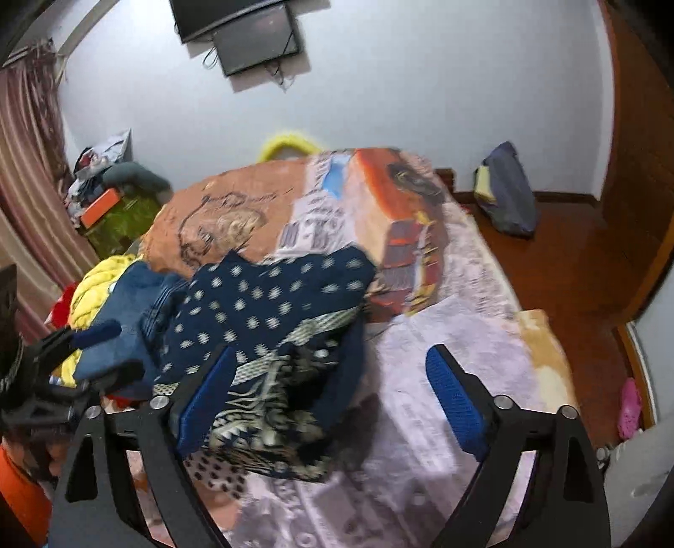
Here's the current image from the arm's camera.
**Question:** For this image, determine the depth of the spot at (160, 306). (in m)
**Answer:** Maybe 0.317 m.

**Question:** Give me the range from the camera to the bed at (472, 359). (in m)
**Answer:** About 0.242 m from the camera.

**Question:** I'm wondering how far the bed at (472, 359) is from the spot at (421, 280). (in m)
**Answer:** ~0.159 m

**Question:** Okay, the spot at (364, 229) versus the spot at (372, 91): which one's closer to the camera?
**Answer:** The spot at (364, 229) sits closer.

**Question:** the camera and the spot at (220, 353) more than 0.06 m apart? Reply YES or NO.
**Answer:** YES.

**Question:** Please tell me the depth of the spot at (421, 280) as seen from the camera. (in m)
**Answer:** The camera is 0.377 m from the spot at (421, 280).

